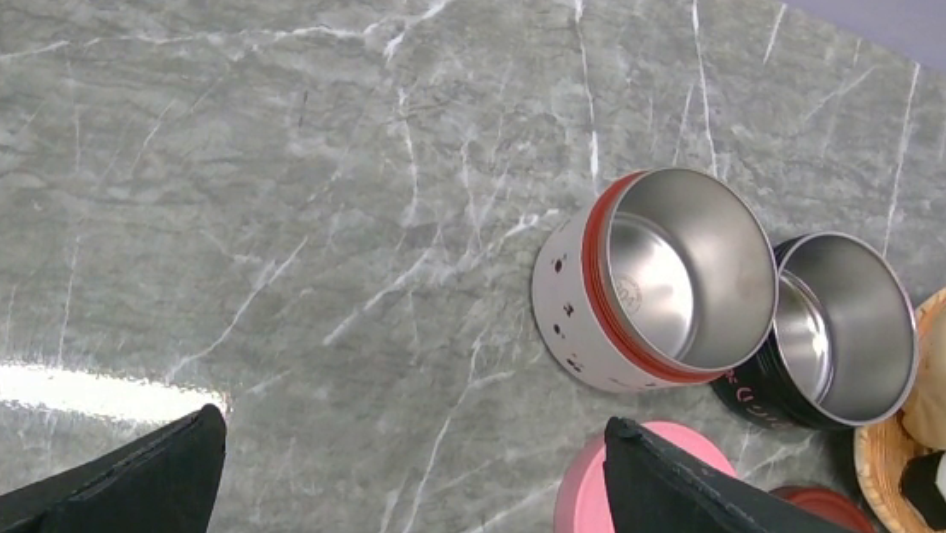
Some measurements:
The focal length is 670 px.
the woven tray at 881,446 separation from fingertips ... 0.441 meters
